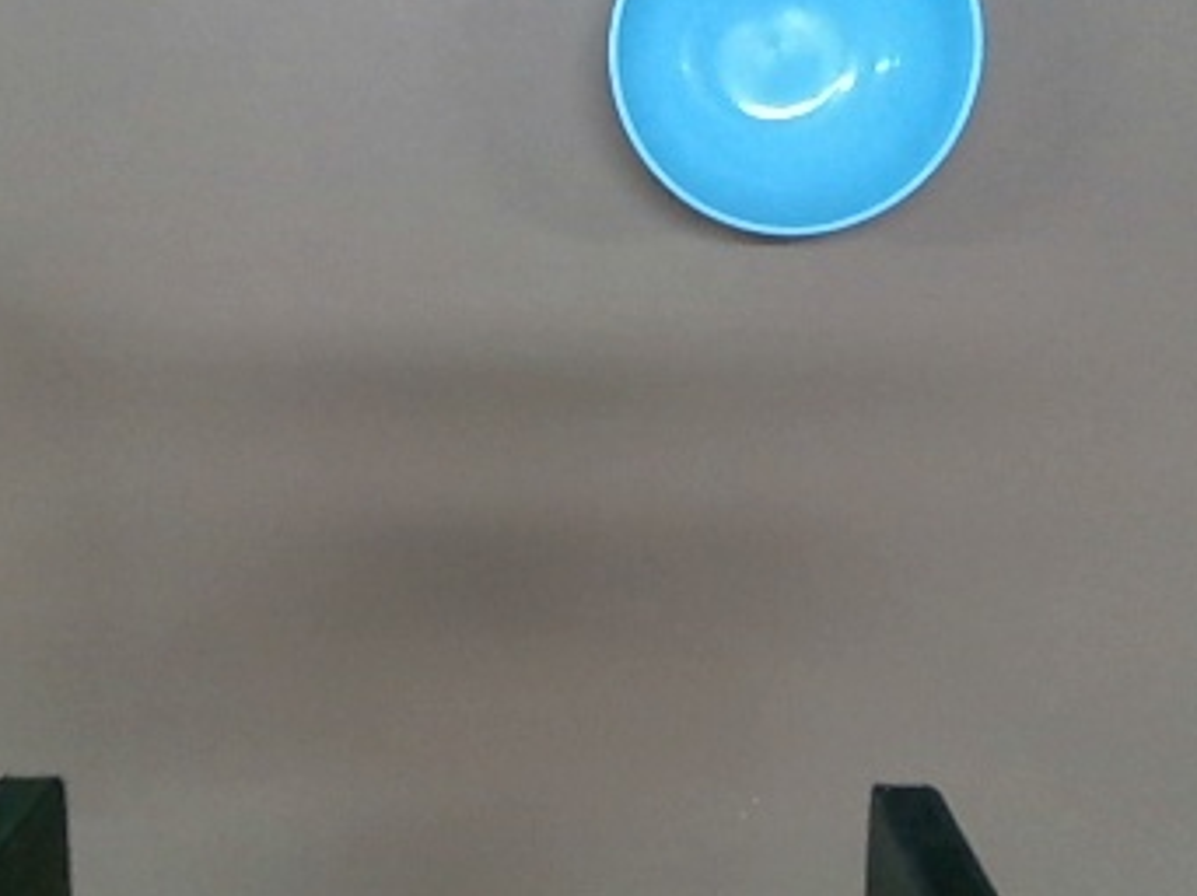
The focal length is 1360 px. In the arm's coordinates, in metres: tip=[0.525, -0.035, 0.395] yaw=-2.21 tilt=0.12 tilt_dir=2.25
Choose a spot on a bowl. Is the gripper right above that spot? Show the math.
Bowl: at (796, 15)
Where the gripper would land: (564, 255)
Gap right in the picture ≈ 0.090 m
Gap up in the picture ≈ 0.095 m
Picture right, in the arm's axes = (cos(yaw), sin(yaw)) = (cos(-2.21), sin(-2.21)) = (-0.597, -0.803)
Picture up, in the arm's axes = (-sin(yaw), cos(yaw)) = (0.803, -0.597)
Move = gap right × picture right + gap up × picture up = 0.090 × (-0.597, -0.803) + 0.095 × (0.803, -0.597) = (0.023, -0.129) m
Goal = tip + move = (0.525, -0.035) + (0.023, -0.129) = (0.548, -0.164) m
Distance to move = √(0.023² + (-0.129)²) = 0.131 m
Lined up (within 0.02 m)? 0.131 ≥ 0.02, so no
